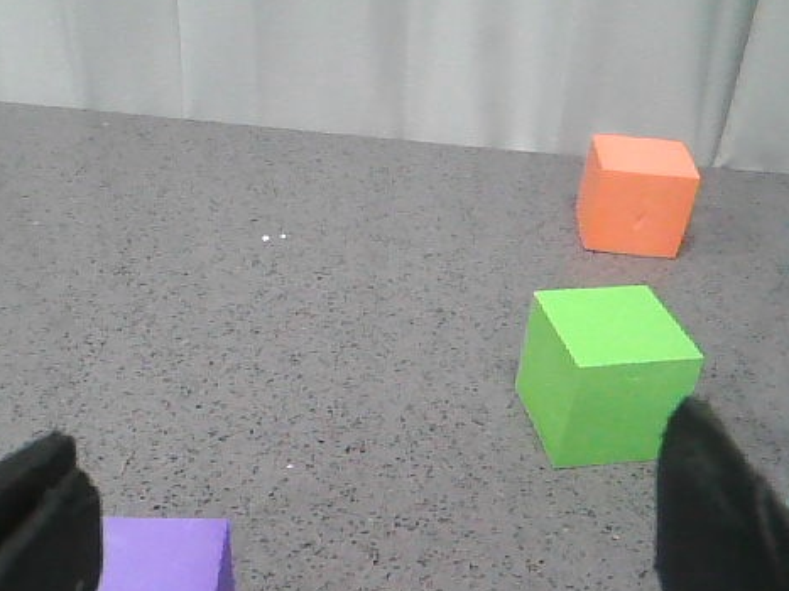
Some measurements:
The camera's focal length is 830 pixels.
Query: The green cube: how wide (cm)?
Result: 9.2
